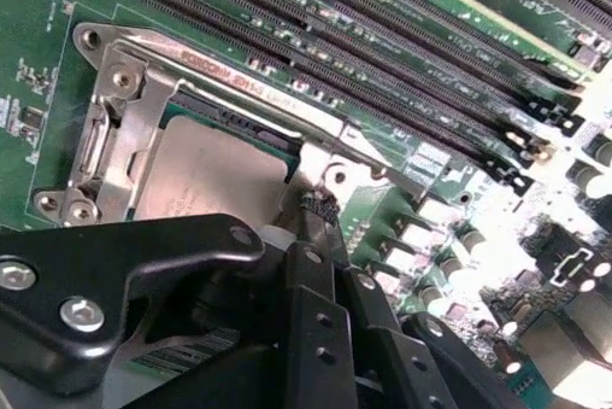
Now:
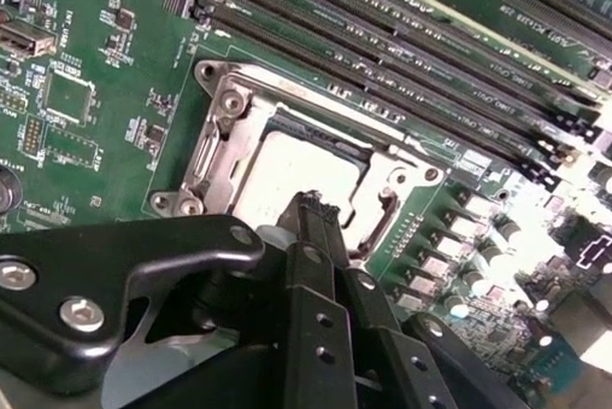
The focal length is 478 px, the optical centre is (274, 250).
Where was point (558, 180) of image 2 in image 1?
[529, 181]
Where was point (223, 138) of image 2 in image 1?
[114, 124]
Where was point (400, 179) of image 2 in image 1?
[339, 177]
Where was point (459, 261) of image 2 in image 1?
[414, 275]
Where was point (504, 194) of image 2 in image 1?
[466, 197]
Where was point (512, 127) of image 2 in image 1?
[475, 115]
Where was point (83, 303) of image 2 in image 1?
on the gripper
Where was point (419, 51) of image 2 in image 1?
[359, 15]
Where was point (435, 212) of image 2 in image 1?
[384, 218]
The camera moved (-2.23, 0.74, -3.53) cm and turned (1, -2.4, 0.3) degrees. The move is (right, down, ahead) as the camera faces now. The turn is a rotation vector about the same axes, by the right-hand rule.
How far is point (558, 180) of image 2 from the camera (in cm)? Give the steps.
Same point in image 1: (529, 181)
Lens distortion: small
Corrected for the turn = (529, 181) rotated by (-1, 2.4, -0.3) degrees = (554, 187)
Parallax in y = 187 - 180 = 7 px, too small to triangulate
Depth by eye ≈ 17.0 cm
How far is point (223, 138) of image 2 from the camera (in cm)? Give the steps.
Same point in image 1: (114, 124)
Lens distortion: small
Corrected for the turn = (114, 124) rotated by (-1, 2.4, -0.3) degrees = (136, 135)
Parallax in x = 136 - 223 = -87 px
Pixels from centre = 136 - 274 = -138 px
Depth = (focal length · move right - pixels from centre · move ahead) / parallax = (478 · (-2.23) - (-138) · (-3.53)) / (-87) = (-1065.94 - 487.14) / (-87) = -1553.08 / (-87) = 17.9 cm
